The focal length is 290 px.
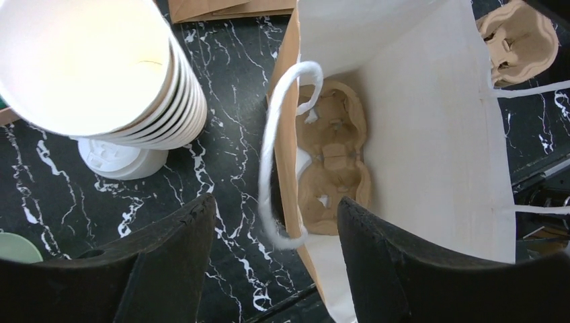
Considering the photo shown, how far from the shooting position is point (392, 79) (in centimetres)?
29.4

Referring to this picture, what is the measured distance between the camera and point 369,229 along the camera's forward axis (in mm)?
96

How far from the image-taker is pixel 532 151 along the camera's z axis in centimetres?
49.4

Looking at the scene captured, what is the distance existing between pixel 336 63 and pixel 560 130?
472mm

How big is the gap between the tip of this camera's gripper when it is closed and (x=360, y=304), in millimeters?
64

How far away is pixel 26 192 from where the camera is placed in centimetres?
39.6

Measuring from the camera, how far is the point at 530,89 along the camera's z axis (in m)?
0.454

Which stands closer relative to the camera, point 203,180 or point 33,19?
point 33,19

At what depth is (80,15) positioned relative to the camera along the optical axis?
15.3 cm

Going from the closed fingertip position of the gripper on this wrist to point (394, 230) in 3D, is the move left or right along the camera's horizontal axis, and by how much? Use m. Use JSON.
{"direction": "right", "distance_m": 0.040}

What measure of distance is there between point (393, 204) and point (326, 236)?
9.2 cm

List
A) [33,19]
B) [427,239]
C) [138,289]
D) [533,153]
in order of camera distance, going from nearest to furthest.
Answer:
[138,289] < [33,19] < [427,239] < [533,153]

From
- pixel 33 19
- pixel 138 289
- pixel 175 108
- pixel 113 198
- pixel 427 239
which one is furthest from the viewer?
pixel 113 198

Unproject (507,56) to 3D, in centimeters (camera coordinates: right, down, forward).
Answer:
(34.8, -16.5, 43.8)

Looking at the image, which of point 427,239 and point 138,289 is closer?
point 138,289

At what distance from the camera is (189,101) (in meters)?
0.217

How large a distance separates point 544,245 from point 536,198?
0.294 feet

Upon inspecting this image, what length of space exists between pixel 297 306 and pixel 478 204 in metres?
0.326

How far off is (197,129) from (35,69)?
0.492 feet

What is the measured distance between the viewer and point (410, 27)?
23.9cm

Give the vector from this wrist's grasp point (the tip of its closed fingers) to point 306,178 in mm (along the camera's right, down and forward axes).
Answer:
(42, 3, 278)

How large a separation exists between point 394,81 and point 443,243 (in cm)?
16.1

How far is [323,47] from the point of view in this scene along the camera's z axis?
0.253 metres

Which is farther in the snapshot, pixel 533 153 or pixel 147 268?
pixel 533 153

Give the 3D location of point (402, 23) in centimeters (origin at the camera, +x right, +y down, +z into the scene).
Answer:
(9.7, -11.1, 22.8)

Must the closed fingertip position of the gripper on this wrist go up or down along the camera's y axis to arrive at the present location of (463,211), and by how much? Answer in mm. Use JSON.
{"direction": "down", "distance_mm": 20}

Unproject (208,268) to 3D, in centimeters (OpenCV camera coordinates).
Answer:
(-10.6, 15.4, 43.1)
